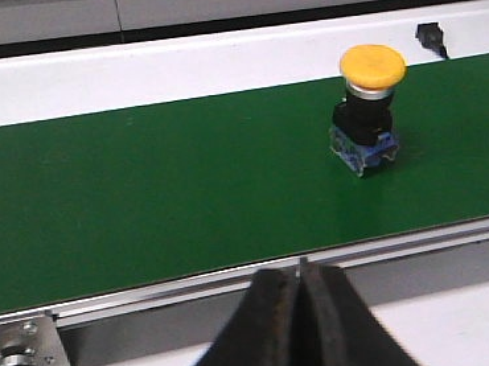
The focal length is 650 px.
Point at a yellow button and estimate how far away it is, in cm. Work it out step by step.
Position in the image: (368, 65)
Edges: (340, 67), (405, 67)
Size in pixels = 405 − 340 = 65 px
Real size ≈ 3.5 cm
Depth = focal length × real size / size in pixels = 650 × 3.5 / 65 = 35.0 cm
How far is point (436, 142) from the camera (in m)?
0.43
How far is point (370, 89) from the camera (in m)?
0.35
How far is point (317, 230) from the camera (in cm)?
37.5
